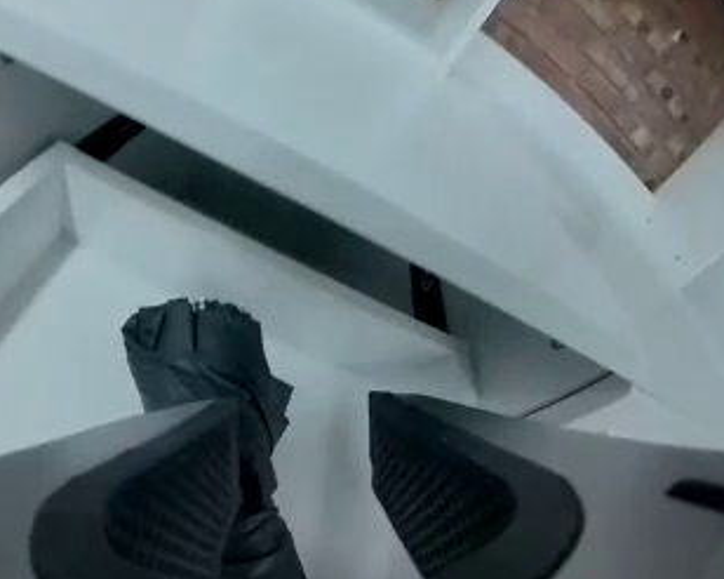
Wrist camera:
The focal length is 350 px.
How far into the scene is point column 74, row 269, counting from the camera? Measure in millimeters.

Somewhere near 189 mm.

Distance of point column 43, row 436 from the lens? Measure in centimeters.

It's 14.5 cm away.

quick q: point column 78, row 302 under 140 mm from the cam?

No

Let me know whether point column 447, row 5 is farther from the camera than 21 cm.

Yes

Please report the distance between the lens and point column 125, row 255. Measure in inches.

Estimated at 8.1 in.

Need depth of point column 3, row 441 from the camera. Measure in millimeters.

About 128 mm.

